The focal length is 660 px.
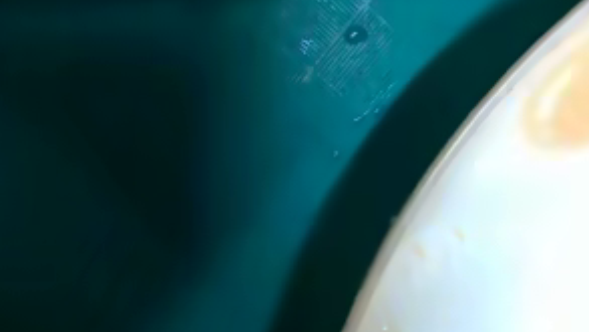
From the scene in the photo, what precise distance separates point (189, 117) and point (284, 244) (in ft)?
0.079

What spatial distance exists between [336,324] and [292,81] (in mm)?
39

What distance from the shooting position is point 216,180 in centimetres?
9.9

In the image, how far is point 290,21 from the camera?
96 mm

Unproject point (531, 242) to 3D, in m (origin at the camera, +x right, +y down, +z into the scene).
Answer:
(0.038, 0.012, 0.104)

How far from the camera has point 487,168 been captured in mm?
99

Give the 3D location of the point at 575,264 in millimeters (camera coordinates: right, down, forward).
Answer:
(47, 16, 106)

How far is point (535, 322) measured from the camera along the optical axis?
0.107 m

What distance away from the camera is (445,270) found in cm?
10.2

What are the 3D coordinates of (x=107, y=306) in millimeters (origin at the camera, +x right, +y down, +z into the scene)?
(-28, 22, 99)

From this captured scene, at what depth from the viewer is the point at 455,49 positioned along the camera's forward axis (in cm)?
9.9

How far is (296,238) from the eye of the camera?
0.333ft

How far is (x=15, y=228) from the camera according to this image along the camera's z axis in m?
0.095

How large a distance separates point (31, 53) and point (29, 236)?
0.026m

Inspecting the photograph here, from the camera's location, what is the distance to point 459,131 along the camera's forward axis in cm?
9.9

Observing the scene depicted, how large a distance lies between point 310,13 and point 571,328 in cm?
6.8

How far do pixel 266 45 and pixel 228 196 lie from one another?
0.076 feet

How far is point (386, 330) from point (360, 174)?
0.025 m
